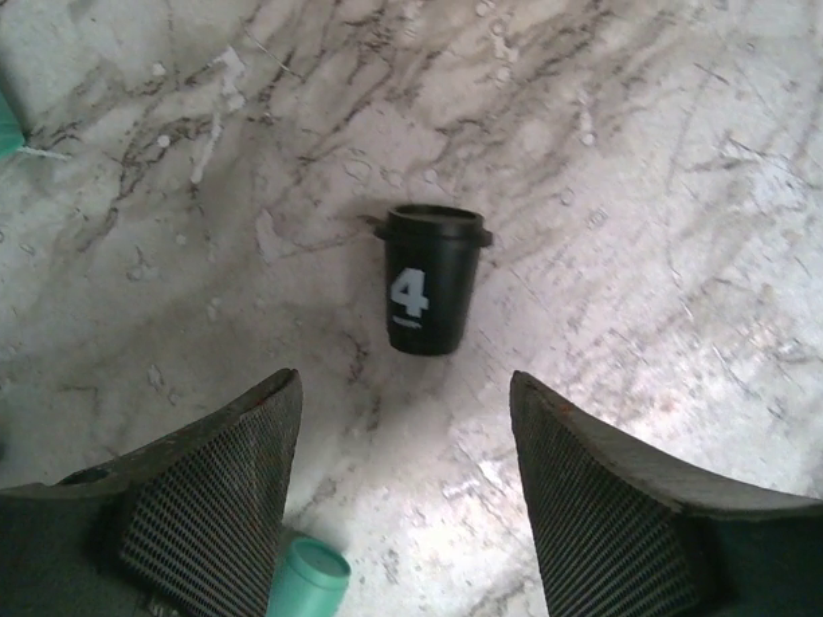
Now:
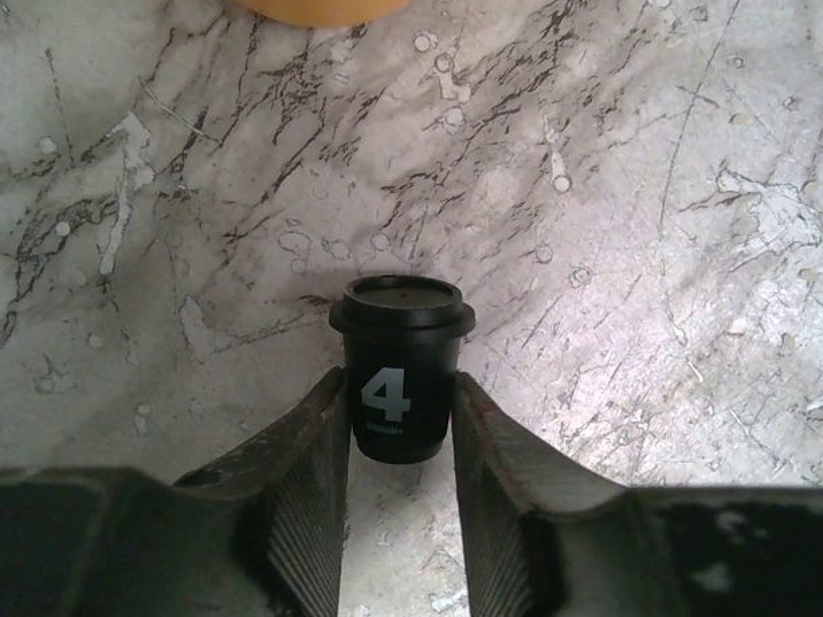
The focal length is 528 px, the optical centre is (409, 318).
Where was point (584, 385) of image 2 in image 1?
[591, 313]
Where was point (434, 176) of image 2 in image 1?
[480, 123]
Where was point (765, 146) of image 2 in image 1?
[765, 122]
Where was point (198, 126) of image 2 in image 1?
[285, 63]
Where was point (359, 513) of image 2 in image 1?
[391, 406]
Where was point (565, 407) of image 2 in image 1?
[573, 330]
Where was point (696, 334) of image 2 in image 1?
[690, 278]
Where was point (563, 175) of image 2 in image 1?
[590, 131]
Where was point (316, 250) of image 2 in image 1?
[375, 177]
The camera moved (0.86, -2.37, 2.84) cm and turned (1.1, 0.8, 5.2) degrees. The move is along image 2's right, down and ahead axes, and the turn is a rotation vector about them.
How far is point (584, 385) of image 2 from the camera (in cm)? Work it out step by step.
In image 1: (591, 313)
Lens distortion: small
Corrected for the turn = (591, 313) rotated by (-1.1, -0.8, -5.2) degrees = (582, 307)
Parallax in y = 307 − 385 = -78 px
Pixels from centre = 307 − 318 = -11 px
Depth = (focal length × move down − pixels from centre × move ahead) ÷ parallax = (528 × (-2.37) − (-11) × 2.84) ÷ (-78) = (-1251.36 − (-31.24)) ÷ (-78) = -1220.12 ÷ (-78) = 15.6 cm
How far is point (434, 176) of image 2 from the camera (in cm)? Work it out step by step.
In image 1: (480, 123)
Lens distortion: small
Corrected for the turn = (480, 123) rotated by (-1.1, -0.8, -5.2) degrees = (455, 129)
Parallax in y = 129 − 176 = -47 px
Pixels from centre = 129 − 318 = -189 px
Depth = (focal length × move down − pixels from centre × move ahead) ÷ parallax = (528 × (-2.37) − (-189) × 2.84) ÷ (-47) = (-1251.36 − (-536.76)) ÷ (-47) = -714.6 ÷ (-47) = 15.2 cm
